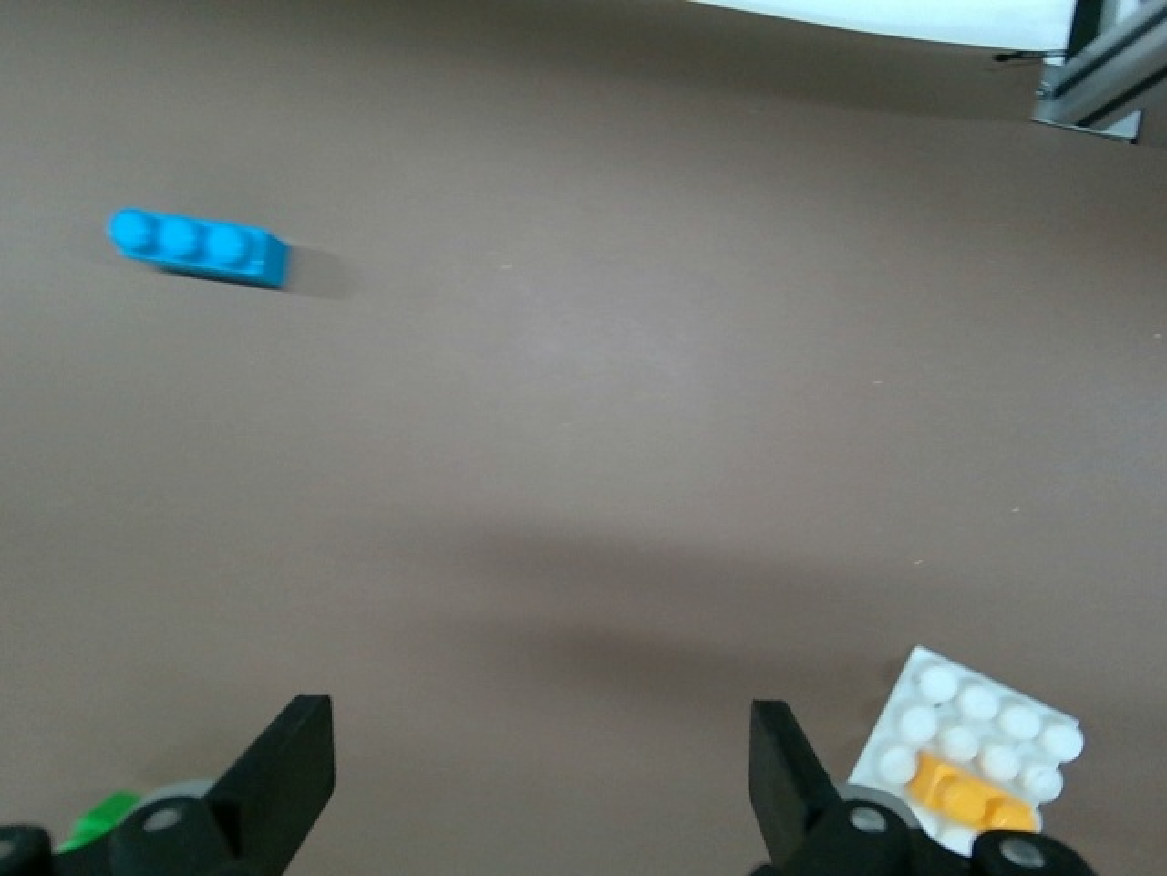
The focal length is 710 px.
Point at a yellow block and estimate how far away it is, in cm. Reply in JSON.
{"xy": [967, 789], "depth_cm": 46.6}
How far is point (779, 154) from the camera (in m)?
0.494
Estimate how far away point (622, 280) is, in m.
0.500
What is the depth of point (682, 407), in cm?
50.2
